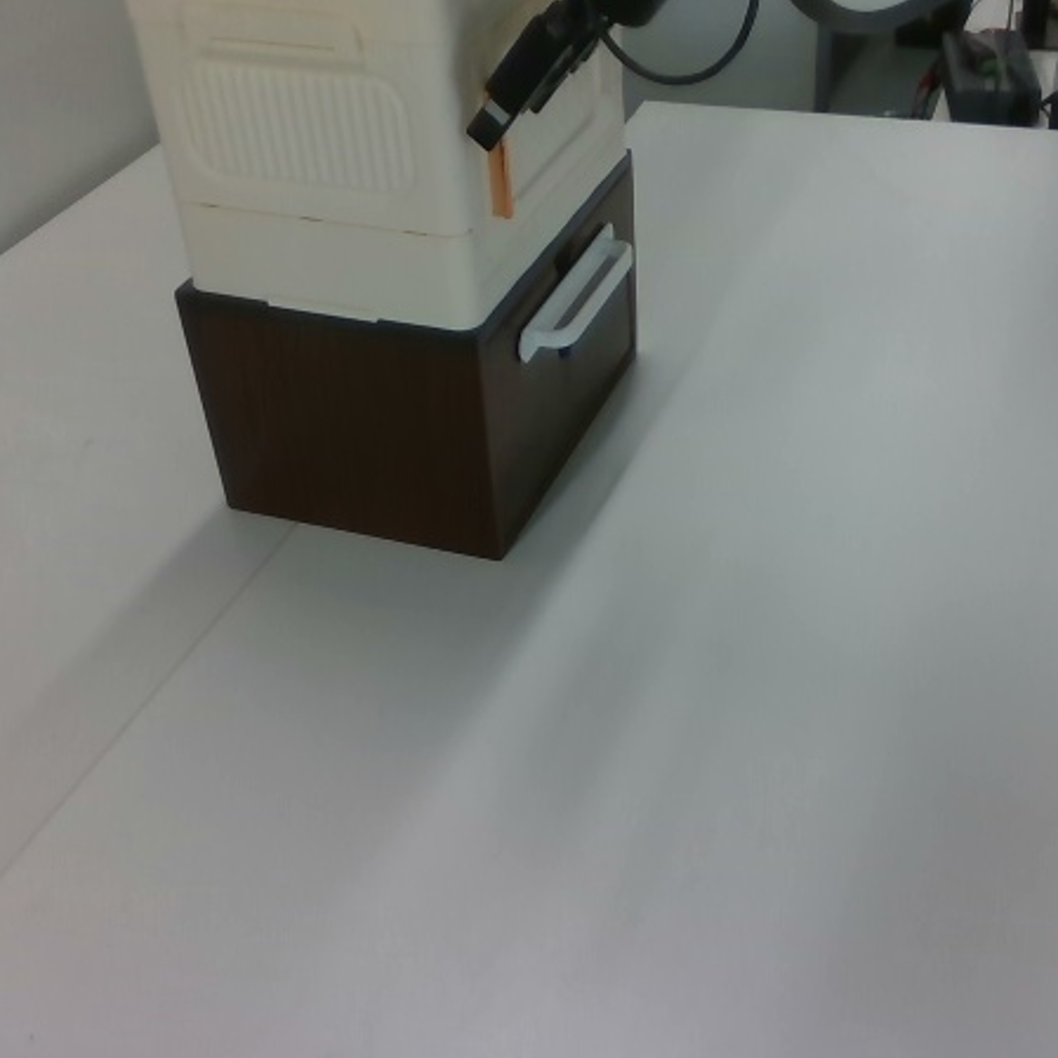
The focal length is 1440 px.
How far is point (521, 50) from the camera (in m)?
0.885
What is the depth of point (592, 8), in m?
0.888
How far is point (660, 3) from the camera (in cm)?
90.0
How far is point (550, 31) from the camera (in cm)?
87.7
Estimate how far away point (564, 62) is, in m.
0.920
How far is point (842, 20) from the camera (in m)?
0.778
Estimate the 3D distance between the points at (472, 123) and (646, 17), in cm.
13.4
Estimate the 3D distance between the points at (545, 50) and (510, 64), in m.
0.026
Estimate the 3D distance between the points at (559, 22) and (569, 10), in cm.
1.0
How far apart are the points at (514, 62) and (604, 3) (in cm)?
6.5
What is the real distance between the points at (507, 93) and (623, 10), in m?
0.087
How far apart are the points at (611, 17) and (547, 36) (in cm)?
4.6
